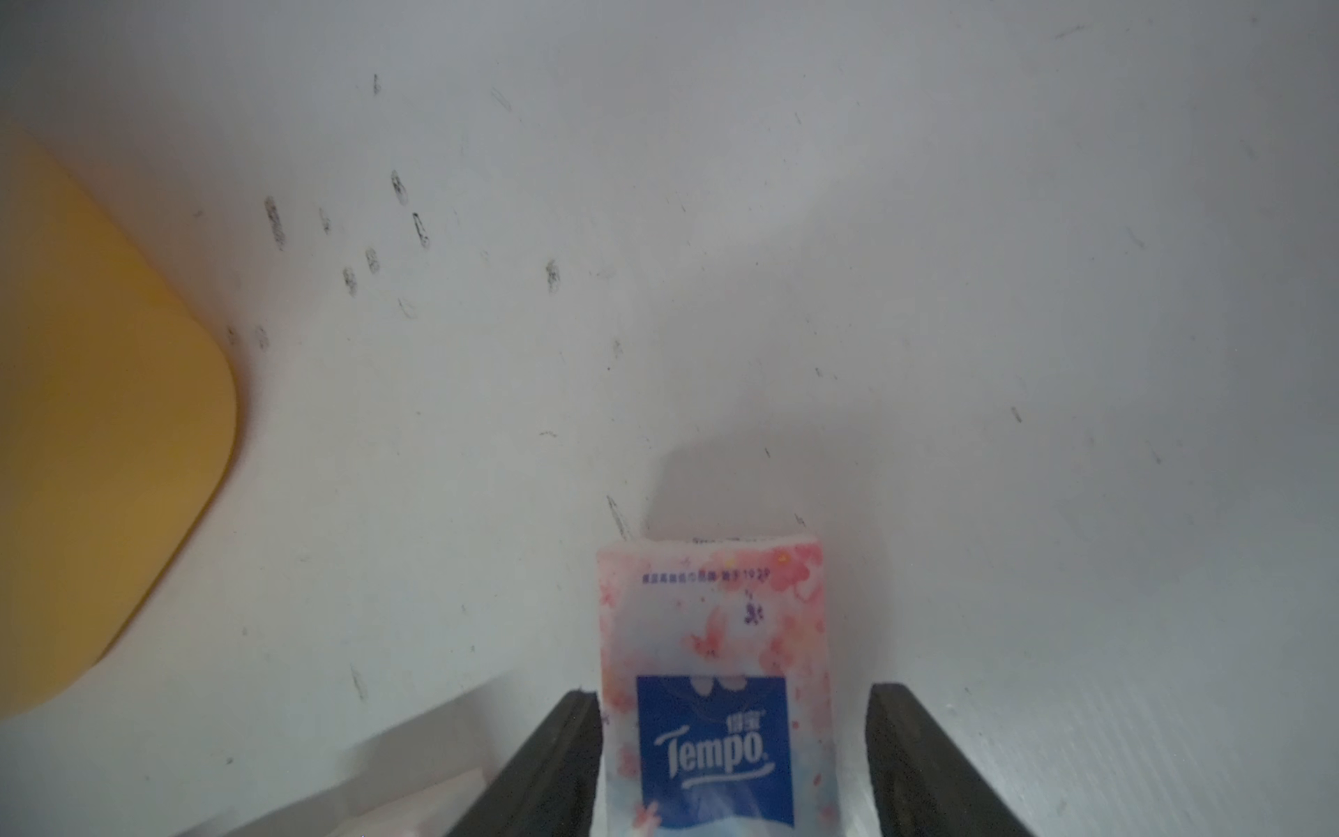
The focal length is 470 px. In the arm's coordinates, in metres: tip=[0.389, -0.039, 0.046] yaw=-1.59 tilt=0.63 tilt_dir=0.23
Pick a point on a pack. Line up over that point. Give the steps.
Pack: at (713, 629)
Going straight down, the gripper lands at: (710, 701)
Gap right in the picture ≈ 0.002 m
Gap up in the picture ≈ 0.014 m
Picture right, in the arm's axes = (cos(yaw), sin(yaw)) = (cos(-1.59), sin(-1.59)) = (-0.019, -1.000)
Picture up, in the arm's axes = (-sin(yaw), cos(yaw)) = (1.000, -0.019)
Move = gap right × picture right + gap up × picture up = 0.002 × (-0.019, -1.000) + 0.014 × (1.000, -0.019) = (0.014, -0.002) m
Goal = tip + move = (0.389, -0.039) + (0.014, -0.002) = (0.403, -0.041) m
Distance to move = √(0.014² + (-0.002)²) = 0.014 m
Lined up to begin with (within 0.02 m)? 0.014 < 0.02, so yes
